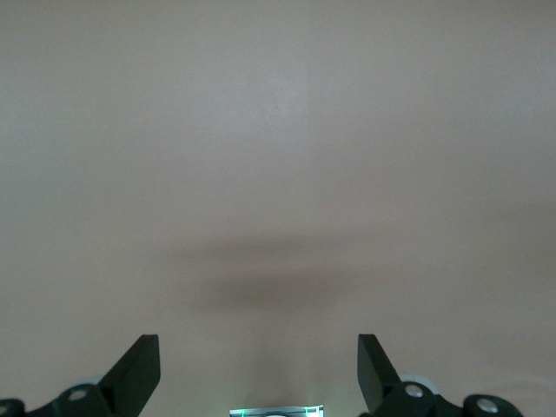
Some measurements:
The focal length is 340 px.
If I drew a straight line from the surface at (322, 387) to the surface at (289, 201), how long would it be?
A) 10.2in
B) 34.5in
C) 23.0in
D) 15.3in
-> D
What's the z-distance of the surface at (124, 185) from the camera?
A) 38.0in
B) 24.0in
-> B
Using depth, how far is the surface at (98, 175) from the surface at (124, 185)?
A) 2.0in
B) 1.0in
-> A
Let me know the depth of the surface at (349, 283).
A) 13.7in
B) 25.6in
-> B
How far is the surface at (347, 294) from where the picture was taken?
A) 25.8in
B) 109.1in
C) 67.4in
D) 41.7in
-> A
